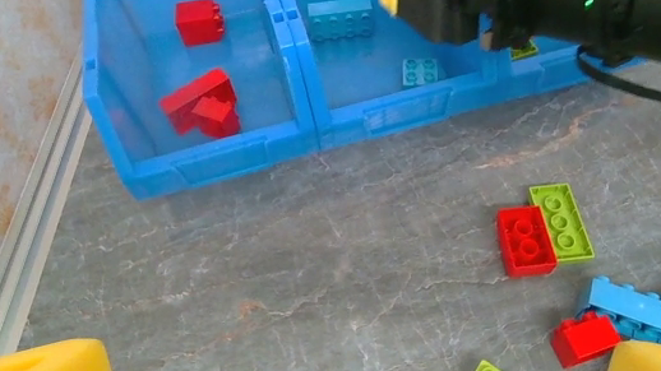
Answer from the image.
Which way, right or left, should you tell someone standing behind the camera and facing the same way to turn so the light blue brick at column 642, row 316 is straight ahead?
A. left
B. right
B.
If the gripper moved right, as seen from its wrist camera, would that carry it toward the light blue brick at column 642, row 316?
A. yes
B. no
A.
